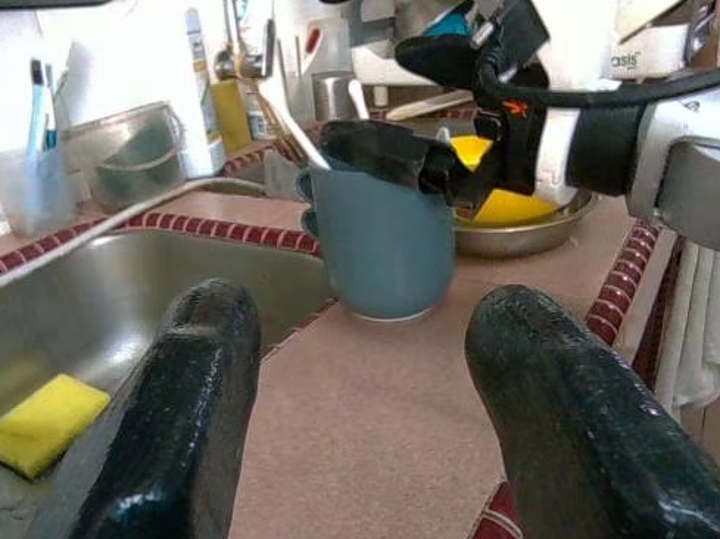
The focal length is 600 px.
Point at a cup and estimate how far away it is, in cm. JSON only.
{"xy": [383, 234], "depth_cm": 32.5}
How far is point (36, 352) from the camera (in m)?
0.561
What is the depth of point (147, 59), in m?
0.661
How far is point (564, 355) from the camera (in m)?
0.076
